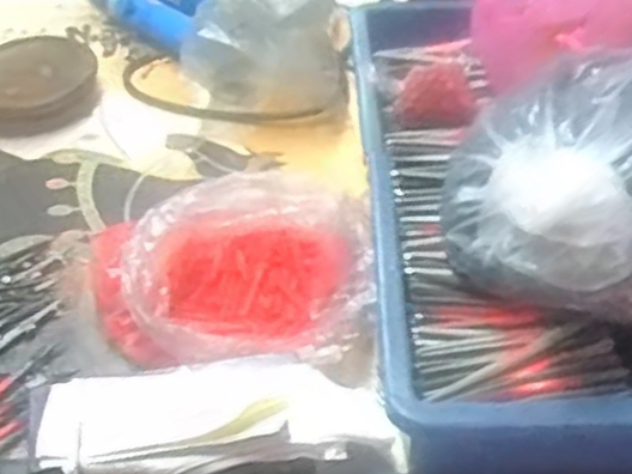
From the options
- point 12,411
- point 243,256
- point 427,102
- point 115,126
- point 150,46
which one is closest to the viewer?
point 12,411

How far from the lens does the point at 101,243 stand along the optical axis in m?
0.615

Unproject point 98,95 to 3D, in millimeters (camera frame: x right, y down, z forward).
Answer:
(-180, -117, 740)

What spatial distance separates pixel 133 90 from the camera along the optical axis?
770 millimetres

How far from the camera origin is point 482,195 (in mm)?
505

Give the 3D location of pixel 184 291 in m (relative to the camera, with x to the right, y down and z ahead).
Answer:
(-0.083, 0.035, 0.570)

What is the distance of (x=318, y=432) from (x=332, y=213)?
148 mm

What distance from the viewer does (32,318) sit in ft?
1.880

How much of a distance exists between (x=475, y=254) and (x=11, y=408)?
28.2 cm

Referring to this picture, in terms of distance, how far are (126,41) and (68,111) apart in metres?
0.122

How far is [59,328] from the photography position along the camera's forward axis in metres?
0.573

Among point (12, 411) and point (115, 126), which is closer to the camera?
point (12, 411)

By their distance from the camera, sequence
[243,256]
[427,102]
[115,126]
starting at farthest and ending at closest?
[115,126] → [427,102] → [243,256]

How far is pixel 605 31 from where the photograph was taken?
66.9 centimetres

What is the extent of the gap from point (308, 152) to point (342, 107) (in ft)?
0.192

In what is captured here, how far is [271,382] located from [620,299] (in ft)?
0.609

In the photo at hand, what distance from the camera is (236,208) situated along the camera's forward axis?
21.32 inches

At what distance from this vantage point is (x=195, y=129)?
735 millimetres

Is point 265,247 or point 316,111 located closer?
point 265,247

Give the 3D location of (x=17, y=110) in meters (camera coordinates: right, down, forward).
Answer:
(-0.246, -0.104, 0.734)

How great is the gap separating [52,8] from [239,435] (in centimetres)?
55.7

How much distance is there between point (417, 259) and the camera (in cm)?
55.4

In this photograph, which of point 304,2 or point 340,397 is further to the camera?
point 304,2
